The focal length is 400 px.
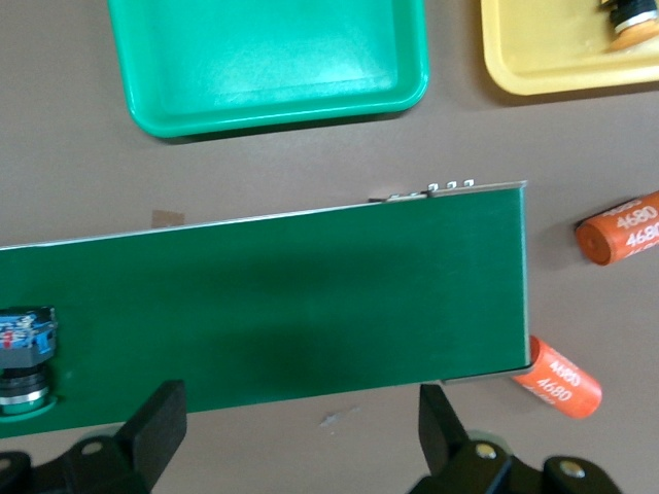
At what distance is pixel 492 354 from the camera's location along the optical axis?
0.33 m

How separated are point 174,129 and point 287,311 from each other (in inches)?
7.00

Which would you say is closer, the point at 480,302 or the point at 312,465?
the point at 480,302

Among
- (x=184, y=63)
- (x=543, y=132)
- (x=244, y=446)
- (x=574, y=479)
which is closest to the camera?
(x=574, y=479)

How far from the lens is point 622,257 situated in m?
0.36

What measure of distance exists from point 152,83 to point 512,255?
1.095 feet

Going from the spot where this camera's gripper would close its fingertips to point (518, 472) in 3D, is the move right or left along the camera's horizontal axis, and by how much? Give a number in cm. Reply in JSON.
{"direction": "right", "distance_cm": 5.9}

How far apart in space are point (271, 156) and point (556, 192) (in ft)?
0.90

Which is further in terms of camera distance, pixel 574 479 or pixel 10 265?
pixel 10 265

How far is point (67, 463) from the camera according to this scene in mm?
101

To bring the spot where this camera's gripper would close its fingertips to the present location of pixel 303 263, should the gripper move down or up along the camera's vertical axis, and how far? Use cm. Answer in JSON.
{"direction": "up", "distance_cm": 4.8}

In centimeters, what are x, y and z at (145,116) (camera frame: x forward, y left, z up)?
(32.9, 15.5, 11.0)

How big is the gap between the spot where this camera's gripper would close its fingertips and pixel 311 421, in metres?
0.27

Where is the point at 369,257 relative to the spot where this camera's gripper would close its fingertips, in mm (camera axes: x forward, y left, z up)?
(145, -39, 53)

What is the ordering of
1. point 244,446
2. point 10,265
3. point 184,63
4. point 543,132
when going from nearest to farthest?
point 10,265
point 184,63
point 543,132
point 244,446

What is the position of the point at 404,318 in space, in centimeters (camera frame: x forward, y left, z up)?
(31.8, -5.7, -5.6)

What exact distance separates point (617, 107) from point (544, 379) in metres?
0.26

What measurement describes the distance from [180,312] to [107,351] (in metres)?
0.07

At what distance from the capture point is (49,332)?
0.973ft

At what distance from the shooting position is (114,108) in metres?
0.35

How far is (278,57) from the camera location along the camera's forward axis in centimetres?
34.9

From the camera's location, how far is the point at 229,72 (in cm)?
34.8

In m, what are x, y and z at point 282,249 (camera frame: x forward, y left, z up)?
(0.304, 0.038, -0.001)

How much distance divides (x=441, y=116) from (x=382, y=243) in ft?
0.47

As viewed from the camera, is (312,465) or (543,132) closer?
(543,132)

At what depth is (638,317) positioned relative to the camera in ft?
1.34

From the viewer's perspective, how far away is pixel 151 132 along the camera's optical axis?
33.0cm
